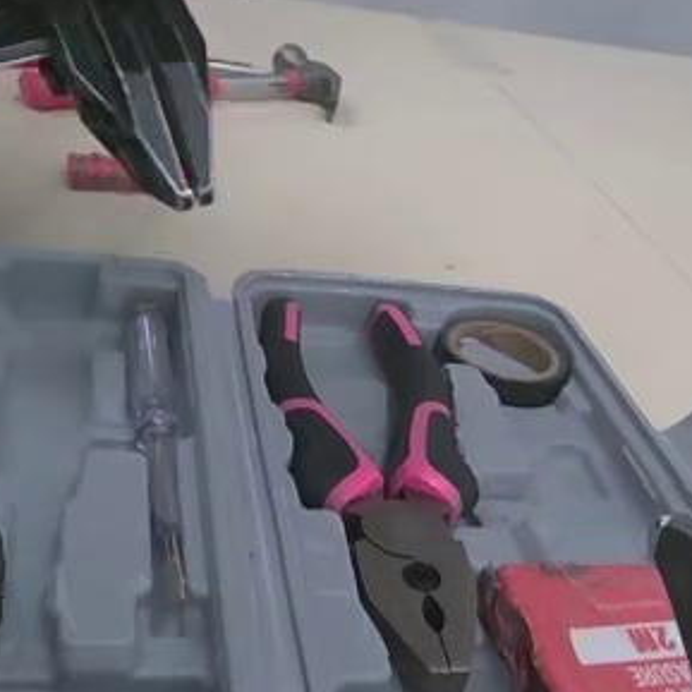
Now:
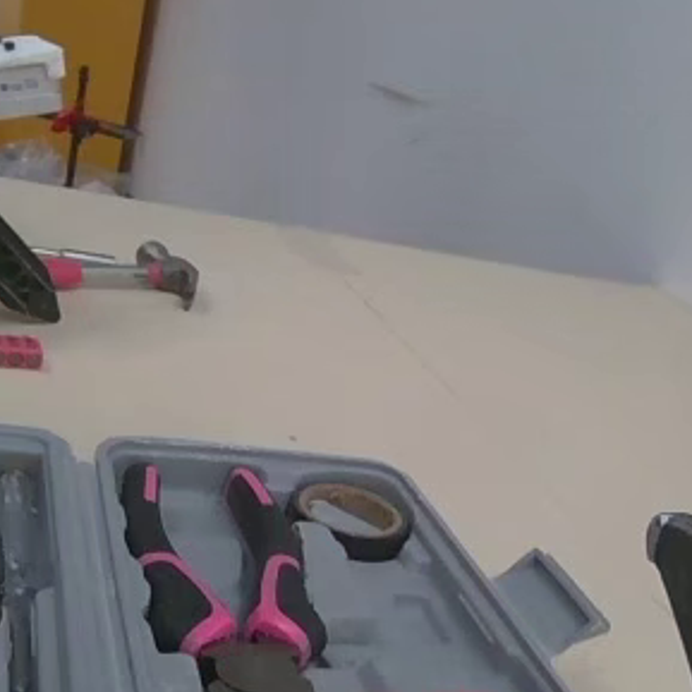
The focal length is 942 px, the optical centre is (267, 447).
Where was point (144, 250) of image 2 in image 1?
[281, 55]
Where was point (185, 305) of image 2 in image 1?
[327, 116]
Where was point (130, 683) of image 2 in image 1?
[274, 542]
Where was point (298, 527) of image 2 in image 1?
[447, 370]
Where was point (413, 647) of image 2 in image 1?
[570, 504]
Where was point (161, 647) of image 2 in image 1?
[306, 503]
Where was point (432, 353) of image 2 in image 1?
[593, 166]
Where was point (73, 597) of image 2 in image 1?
[214, 448]
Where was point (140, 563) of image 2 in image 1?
[281, 410]
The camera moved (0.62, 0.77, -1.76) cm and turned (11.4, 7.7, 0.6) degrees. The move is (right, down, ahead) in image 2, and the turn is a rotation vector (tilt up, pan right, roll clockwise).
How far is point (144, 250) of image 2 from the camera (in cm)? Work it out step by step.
Match in image 1: (281, 55)
Lens distortion: small
With the camera's turn undone = (281, 55) rotated by (-11.4, -7.7, -0.6) degrees = (153, 259)
Disparity in x = 153 − 144 = 9 px, too small to triangulate
Estimated depth ≈ 58.0 cm
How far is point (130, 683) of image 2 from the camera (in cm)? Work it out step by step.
Match in image 1: (274, 542)
Lens distortion: small
With the camera's turn undone = (274, 542) rotated by (-11.4, -7.7, -0.6) degrees = (146, 740)
Disparity in y = 740 − 683 = 57 px
Pixels from centre = 740 − 447 = 293 px
Depth = (focal length × move down − pixels from centre × move ahead) / disparity = (942 × 0.77 − 293 × (-1.76)) / 57 = (725.34 − (-515.68)) / 57 = 1241.02 / 57 = 21.8 cm
